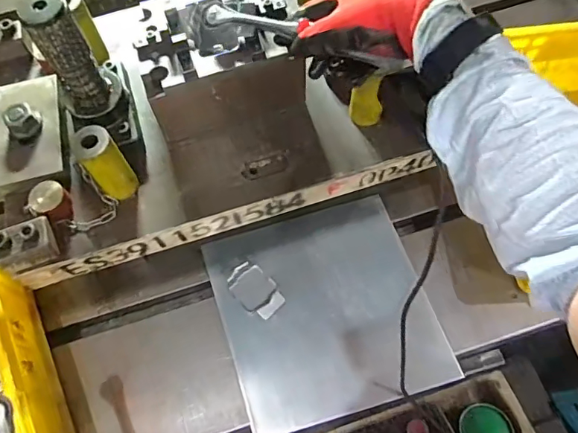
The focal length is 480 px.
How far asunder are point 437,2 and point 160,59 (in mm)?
301

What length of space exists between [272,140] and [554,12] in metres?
0.641

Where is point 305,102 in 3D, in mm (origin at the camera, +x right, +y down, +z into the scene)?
(20, -144, 601)

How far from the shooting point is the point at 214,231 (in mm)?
572

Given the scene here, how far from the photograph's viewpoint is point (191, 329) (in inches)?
25.27

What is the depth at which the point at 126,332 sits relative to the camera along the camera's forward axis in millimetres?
634

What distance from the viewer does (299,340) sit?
2.005ft

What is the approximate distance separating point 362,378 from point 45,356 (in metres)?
0.405

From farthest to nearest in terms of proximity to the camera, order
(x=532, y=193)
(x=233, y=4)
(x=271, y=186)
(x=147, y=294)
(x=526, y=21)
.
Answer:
(x=526, y=21), (x=147, y=294), (x=271, y=186), (x=233, y=4), (x=532, y=193)

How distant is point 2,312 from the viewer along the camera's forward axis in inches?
20.66

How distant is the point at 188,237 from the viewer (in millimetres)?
572

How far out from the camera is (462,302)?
62.5 cm

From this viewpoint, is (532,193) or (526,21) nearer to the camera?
(532,193)

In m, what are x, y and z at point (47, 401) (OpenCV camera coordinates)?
(-0.289, 0.221, 0.559)

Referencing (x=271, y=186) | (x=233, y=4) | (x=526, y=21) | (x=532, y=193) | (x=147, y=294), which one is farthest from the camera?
(x=526, y=21)

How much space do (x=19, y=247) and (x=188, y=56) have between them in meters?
0.274

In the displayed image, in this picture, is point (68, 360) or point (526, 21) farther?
point (526, 21)

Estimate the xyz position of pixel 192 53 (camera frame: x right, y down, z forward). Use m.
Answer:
(-0.106, -0.180, 0.520)

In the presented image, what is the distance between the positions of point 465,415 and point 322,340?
0.835 ft

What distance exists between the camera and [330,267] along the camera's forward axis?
650mm

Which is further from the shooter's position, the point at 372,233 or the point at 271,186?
the point at 372,233

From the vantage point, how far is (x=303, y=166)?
0.576m

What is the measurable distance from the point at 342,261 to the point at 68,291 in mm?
374
